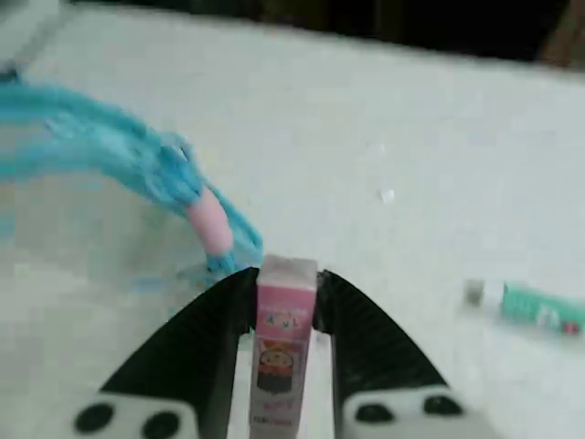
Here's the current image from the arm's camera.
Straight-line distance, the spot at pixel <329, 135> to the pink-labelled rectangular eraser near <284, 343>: 282 mm.
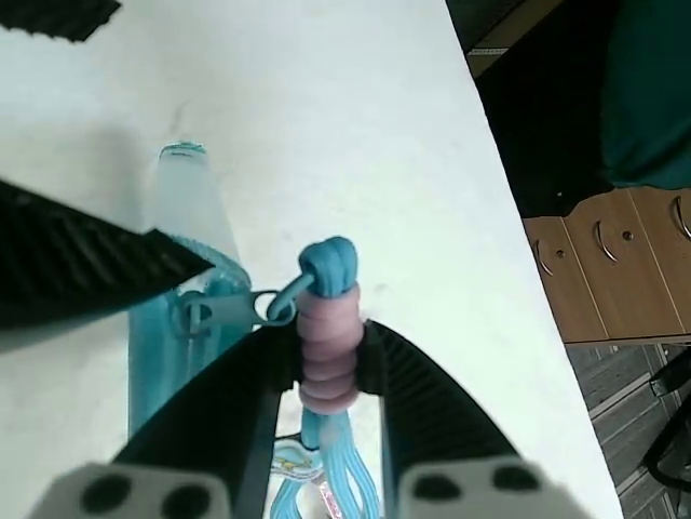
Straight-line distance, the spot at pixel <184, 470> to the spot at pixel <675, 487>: 1824 mm.
